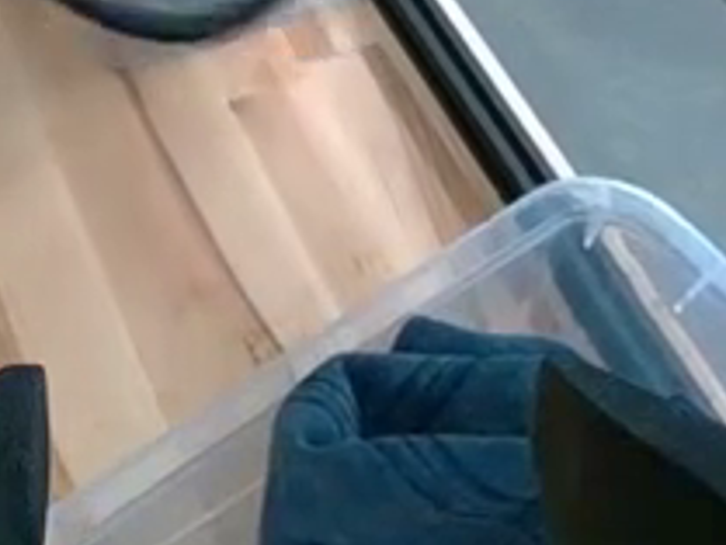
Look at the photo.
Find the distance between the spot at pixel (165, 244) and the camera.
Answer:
About 48.5 cm.
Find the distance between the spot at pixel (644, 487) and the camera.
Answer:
About 8.9 cm.
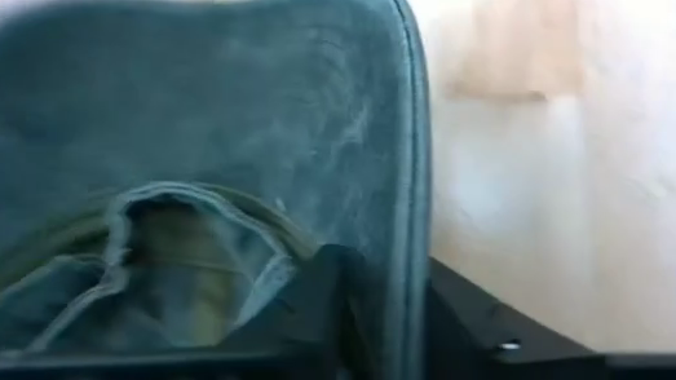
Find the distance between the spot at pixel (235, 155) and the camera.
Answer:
About 13.7 cm.
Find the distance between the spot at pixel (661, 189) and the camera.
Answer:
About 13.8 cm.
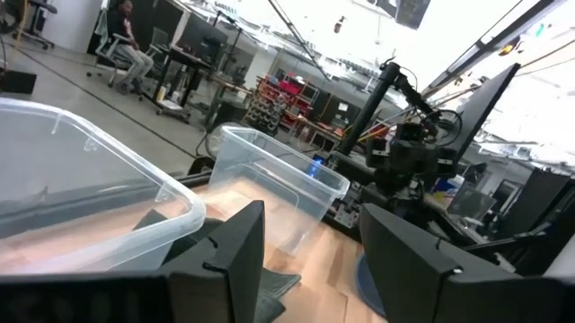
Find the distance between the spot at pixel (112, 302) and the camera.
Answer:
About 3.6 cm.
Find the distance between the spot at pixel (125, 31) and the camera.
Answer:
About 417.5 cm.
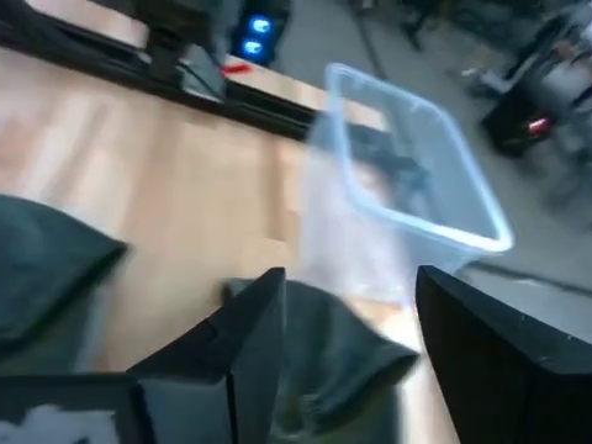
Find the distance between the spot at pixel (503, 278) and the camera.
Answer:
About 214.5 cm.
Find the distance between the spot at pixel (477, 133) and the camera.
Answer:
About 335.2 cm.
